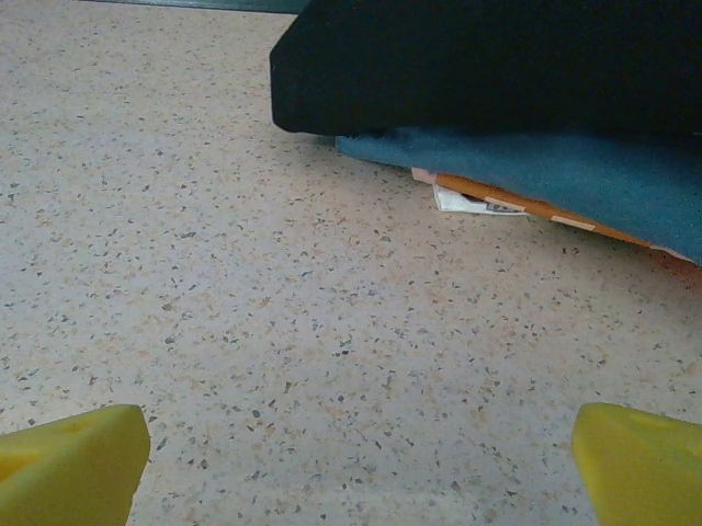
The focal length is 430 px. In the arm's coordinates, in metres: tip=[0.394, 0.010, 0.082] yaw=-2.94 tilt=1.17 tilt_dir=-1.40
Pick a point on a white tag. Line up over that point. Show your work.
White tag: at (466, 201)
Spot straight below the gripper: (344, 502)
Offset right in the image ≈ 0.063 m
Offset up in the image ≈ 0.144 m
Image right, in the arm's axes = (cos(yaw), sin(yaw)) = (cos(-2.94), sin(-2.94)) = (-0.980, -0.200)
Image up, in the arm's axes = (-sin(yaw), cos(yaw)) = (0.200, -0.980)
Move = offset right × image right + offset up × image up = 0.063 × (-0.980, -0.200) + 0.144 × (0.200, -0.980) = (-0.033, -0.154) m
Target = tip + move = (0.394, 0.010) + (-0.033, -0.154) = (0.361, -0.144) m
Length of the move = √((-0.033)² + (-0.154)²) = 0.157 m
Lined up to begin with (within 0.02 m)? 0.157 ≥ 0.02, so no
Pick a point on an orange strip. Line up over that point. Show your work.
Orange strip: at (527, 205)
Spot straight below the gripper: (344, 502)
Offset right in the image ≈ 0.089 m
Offset up in the image ≈ 0.130 m
Image right, in the arm's axes = (cos(yaw), sin(yaw)) = (cos(-2.94), sin(-2.94)) = (-0.980, -0.200)
Image up, in the arm's axes = (-sin(yaw), cos(yaw)) = (0.200, -0.980)
Move = offset right × image right + offset up × image up = 0.089 × (-0.980, -0.200) + 0.130 × (0.200, -0.980) = (-0.061, -0.145) m
Target = tip + move = (0.394, 0.010) + (-0.061, -0.145) = (0.333, -0.135) m
Length of the move = √((-0.061)² + (-0.145)²) = 0.157 m
Lined up to begin with (within 0.02 m)? 0.157 ≥ 0.02, so no
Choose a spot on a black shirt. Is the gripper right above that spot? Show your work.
Black shirt: at (494, 66)
Spot straight below the gripper: (344, 502)
Offset right in the image ≈ 0.059 m
Offset up in the image ≈ 0.151 m
Image right, in the arm's axes = (cos(yaw), sin(yaw)) = (cos(-2.94), sin(-2.94)) = (-0.980, -0.200)
Image up, in the arm's axes = (-sin(yaw), cos(yaw)) = (0.200, -0.980)
Move = offset right × image right + offset up × image up = 0.059 × (-0.980, -0.200) + 0.151 × (0.200, -0.980) = (-0.028, -0.160) m
Target = tip + move = (0.394, 0.010) + (-0.028, -0.160) = (0.366, -0.150) m
Length of the move = √((-0.028)² + (-0.160)²) = 0.162 m
Lined up (within 0.02 m)? 0.162 ≥ 0.02, so no
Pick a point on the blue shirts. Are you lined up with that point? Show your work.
Blue shirts: at (527, 164)
Spot straight below the gripper: (344, 502)
Offset right in the image ≈ 0.081 m
Offset up in the image ≈ 0.131 m
Image right, in the arm's axes = (cos(yaw), sin(yaw)) = (cos(-2.94), sin(-2.94)) = (-0.980, -0.200)
Image up, in the arm's axes = (-sin(yaw), cos(yaw)) = (0.200, -0.980)
Move = offset right × image right + offset up × image up = 0.081 × (-0.980, -0.200) + 0.131 × (0.200, -0.980) = (-0.053, -0.145) m
Target = tip + move = (0.394, 0.010) + (-0.053, -0.145) = (0.341, -0.135) m
Length of the move = √((-0.053)² + (-0.145)²) = 0.154 m
Lined up (within 0.02 m)? 0.154 ≥ 0.02, so no
